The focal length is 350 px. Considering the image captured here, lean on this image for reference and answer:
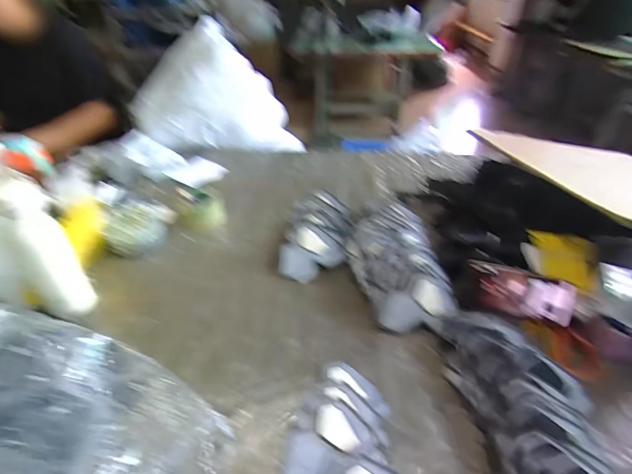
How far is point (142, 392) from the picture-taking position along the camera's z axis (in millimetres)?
467

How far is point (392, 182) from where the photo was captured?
968 mm

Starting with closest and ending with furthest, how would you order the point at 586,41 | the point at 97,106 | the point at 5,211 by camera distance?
the point at 5,211, the point at 97,106, the point at 586,41

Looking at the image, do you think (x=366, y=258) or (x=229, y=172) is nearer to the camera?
(x=366, y=258)

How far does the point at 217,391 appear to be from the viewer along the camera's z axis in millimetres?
512

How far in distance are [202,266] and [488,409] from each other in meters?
0.549

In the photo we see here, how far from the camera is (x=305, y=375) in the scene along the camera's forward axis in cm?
52.6

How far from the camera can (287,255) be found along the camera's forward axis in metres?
0.709

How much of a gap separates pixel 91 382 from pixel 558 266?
2.511ft

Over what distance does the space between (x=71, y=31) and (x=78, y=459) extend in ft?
4.335

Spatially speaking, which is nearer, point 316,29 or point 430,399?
point 430,399

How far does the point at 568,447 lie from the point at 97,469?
54.1 cm

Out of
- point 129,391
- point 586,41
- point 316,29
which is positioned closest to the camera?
point 129,391

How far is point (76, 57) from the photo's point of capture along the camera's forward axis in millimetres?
1201

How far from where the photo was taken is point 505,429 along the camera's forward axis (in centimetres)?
43.4

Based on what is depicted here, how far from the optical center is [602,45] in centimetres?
172.8

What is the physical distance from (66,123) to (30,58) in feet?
0.710

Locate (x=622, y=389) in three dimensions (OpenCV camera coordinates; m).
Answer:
(0.485, 0.242, 0.555)

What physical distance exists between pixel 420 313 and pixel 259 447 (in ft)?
1.033

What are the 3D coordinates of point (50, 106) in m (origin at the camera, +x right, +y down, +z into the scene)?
(-0.949, -0.466, 1.256)

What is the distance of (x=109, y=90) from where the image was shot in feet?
4.189

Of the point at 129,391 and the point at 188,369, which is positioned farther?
the point at 188,369

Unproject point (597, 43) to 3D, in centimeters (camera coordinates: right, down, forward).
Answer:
(143.2, -98.4, 178.5)
